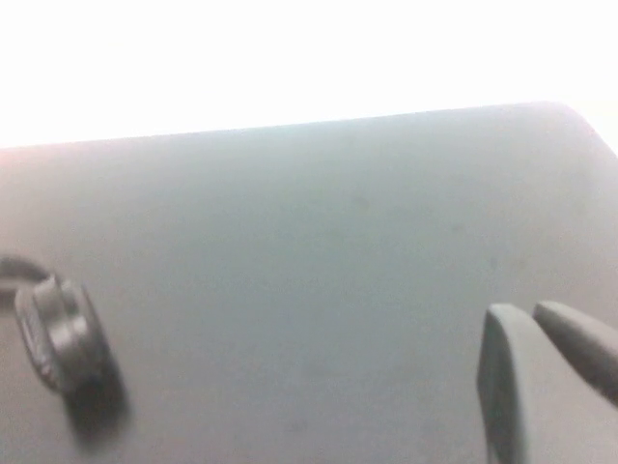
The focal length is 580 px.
Prompt: What's the distance from my viewpoint to the point at [484, 293], in m?
Response: Approx. 0.440 meters

Prompt: farther from camera: the point at [190, 420] or the point at [464, 250]?
Response: The point at [464, 250]

Prompt: Identify whichever of the point at [163, 251] and the point at [386, 420] lies farther from the camera.
Response: The point at [163, 251]

Prompt: Give me the direct distance from the point at [38, 436] to the point at [27, 408]. Answer in m.
Response: Approx. 0.025 meters

Prompt: what depth is the point at [27, 408] at
Answer in m.
Response: Approx. 0.375 meters

